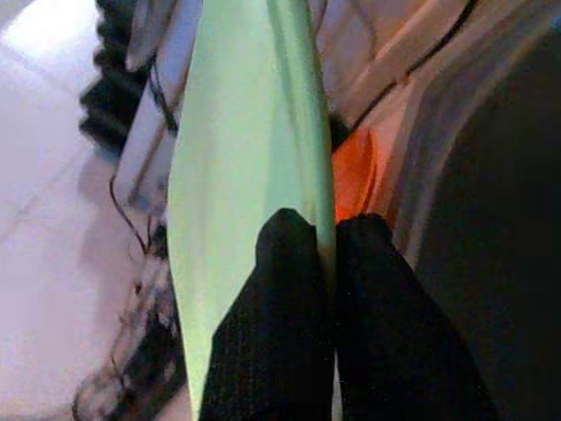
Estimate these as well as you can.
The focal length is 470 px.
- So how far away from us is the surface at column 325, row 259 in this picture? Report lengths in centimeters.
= 8.1
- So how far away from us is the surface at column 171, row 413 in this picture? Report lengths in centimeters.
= 53.3
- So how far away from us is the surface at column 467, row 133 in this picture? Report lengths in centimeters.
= 29.8
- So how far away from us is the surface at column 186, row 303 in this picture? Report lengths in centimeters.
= 23.8
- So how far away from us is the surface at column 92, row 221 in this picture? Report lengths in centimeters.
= 84.7
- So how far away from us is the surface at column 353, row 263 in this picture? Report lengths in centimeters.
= 7.7
